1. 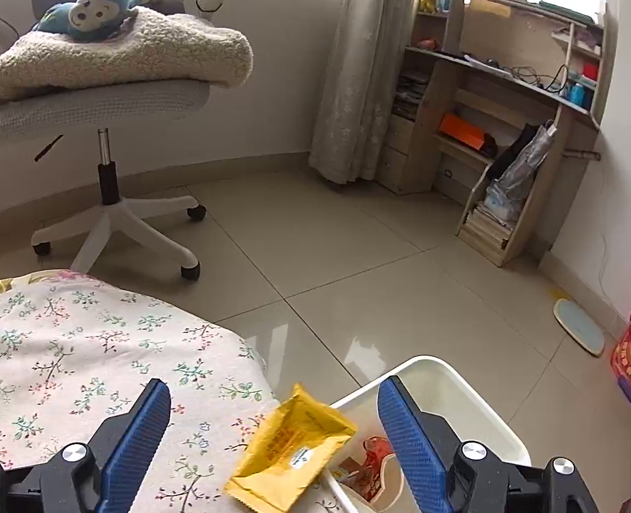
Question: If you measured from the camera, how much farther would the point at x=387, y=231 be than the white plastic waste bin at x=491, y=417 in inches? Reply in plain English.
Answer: Estimated 36.2 in.

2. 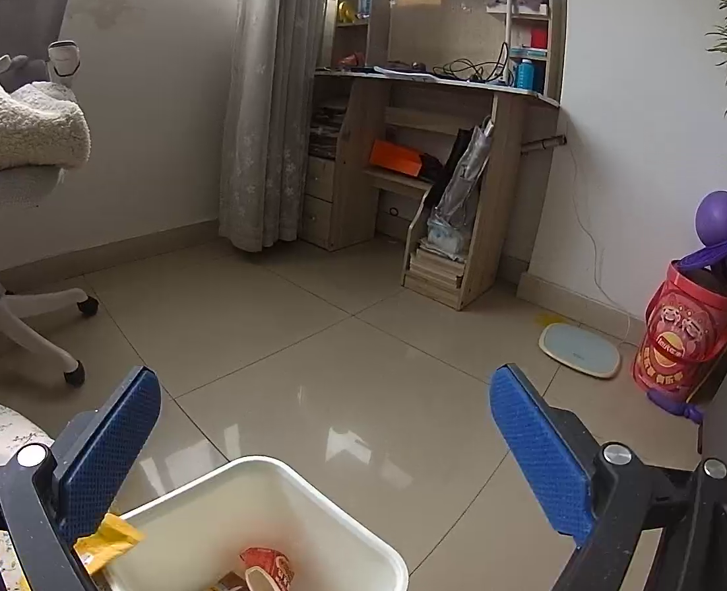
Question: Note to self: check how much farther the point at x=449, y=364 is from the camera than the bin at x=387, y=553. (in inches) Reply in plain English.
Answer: 29.0 in.

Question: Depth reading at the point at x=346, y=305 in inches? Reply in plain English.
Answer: The point at x=346, y=305 sits about 50.4 in away.

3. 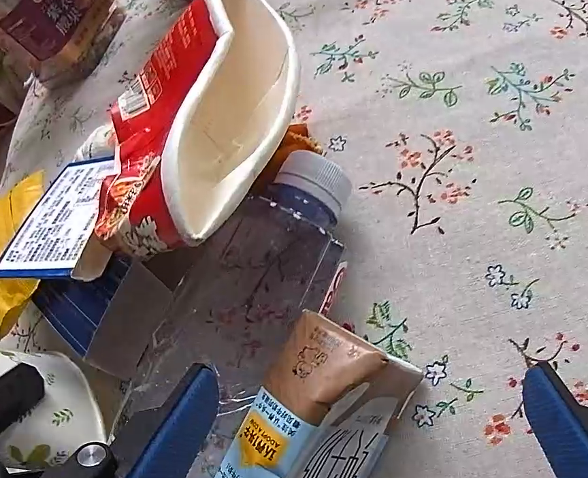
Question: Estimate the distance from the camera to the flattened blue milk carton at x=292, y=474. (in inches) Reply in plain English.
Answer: I'd say 4.4 in.

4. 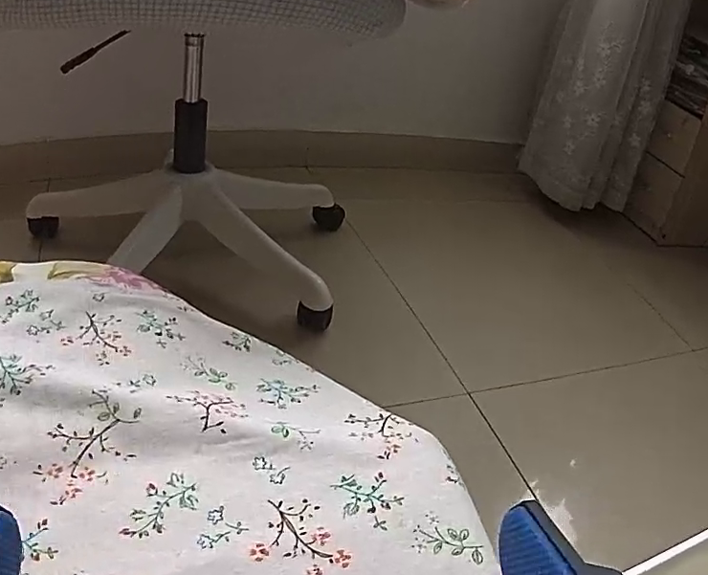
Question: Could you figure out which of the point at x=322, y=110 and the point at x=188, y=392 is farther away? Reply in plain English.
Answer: That would be the point at x=322, y=110.

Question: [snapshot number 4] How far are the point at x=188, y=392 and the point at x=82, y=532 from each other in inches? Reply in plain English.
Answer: Estimated: 5.0 in.

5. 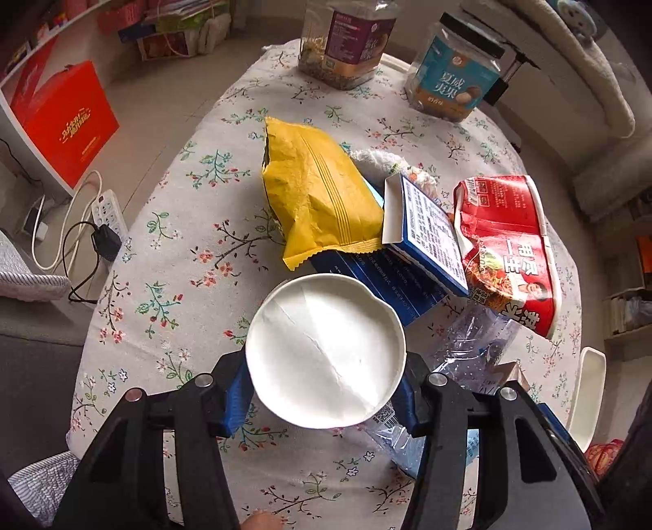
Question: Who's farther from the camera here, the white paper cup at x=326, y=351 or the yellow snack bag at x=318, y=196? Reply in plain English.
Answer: The yellow snack bag is further.

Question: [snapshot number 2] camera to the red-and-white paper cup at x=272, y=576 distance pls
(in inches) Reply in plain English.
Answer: 15.5 in from the camera.

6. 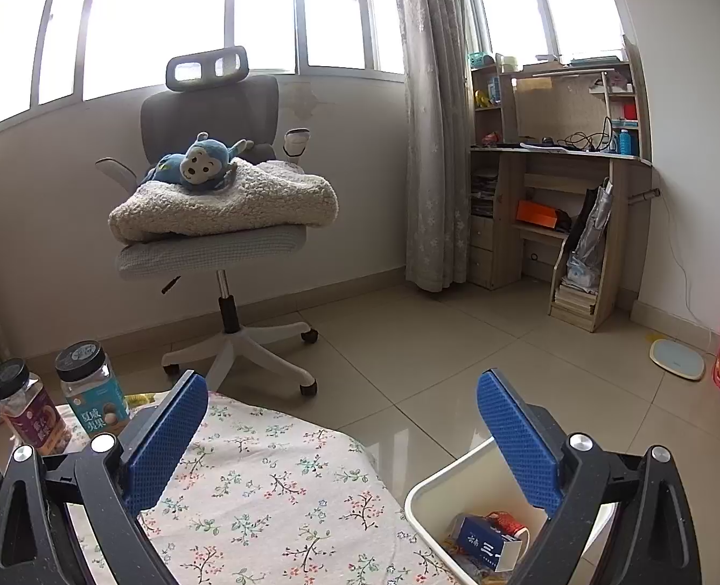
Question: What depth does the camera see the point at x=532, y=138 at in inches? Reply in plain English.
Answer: It's about 59.2 in away.

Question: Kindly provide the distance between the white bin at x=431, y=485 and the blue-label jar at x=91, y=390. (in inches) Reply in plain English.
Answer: Around 19.7 in.

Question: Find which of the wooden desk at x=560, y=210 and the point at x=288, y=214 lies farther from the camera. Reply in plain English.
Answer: Probably the wooden desk at x=560, y=210.

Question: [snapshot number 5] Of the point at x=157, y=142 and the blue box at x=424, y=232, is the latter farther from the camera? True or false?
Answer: false

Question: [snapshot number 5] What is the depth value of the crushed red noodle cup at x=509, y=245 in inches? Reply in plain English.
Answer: Estimated at 6.0 in.

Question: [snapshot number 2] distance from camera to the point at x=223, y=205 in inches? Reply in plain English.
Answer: Somewhere near 55.9 in.

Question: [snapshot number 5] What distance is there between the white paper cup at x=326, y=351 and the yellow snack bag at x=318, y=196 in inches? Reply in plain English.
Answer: roughly 3.6 in

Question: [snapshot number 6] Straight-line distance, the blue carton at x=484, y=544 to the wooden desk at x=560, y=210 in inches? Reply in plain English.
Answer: I'd say 58.9 in.

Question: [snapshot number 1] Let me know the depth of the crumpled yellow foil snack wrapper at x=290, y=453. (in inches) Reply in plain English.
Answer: 10.4 in from the camera.

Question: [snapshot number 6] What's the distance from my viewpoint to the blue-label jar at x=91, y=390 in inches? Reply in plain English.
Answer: The camera is 14.2 in from the blue-label jar at x=91, y=390.

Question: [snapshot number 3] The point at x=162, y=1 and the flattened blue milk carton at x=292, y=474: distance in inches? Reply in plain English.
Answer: approx 16.3 in

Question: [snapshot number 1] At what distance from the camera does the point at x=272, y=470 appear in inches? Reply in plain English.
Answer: 9.6 in from the camera.

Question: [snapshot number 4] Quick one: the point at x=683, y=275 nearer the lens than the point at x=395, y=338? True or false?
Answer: false

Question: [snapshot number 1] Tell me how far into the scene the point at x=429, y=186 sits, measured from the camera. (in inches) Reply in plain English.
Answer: 67.7 in from the camera.

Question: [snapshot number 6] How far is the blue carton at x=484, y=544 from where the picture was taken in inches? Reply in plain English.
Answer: Roughly 14.4 in from the viewpoint.

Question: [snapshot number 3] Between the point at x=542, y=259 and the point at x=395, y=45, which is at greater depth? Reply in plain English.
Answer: The farther one is the point at x=395, y=45.

